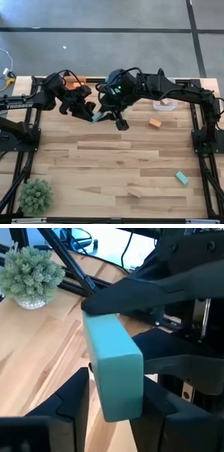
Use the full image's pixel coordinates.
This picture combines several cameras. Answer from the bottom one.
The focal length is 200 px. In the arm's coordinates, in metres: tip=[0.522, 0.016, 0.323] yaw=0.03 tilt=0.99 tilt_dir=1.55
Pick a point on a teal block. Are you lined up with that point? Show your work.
Teal block: at (114, 366)
Spot straight below the gripper: (107, 374)
Error right in the image ≈ -0.004 m
Error up in the image ≈ -0.016 m (as if seen from straight overhead; perspective puts the point's pixel above the landing spot)
Image right, in the arm's axes = (cos(yaw), sin(yaw)) = (cos(0.03), sin(0.03)) = (1.000, 0.030)
Image up, in the arm's axes = (-sin(yaw), cos(yaw)) = (-0.030, 1.000)
Move = error right × image right + error up × image up = -0.004 × (1.000, 0.030) + (-0.016) × (-0.030, 1.000) = (-0.004, -0.016) m
Goal = tip + move = (0.522, 0.016) + (-0.004, -0.016) = (0.518, 0.000) m
Distance to move = √((-0.004)² + (-0.016)²) = 0.016 m
Lined up (within 0.02 m)? 0.016 < 0.02, so yes
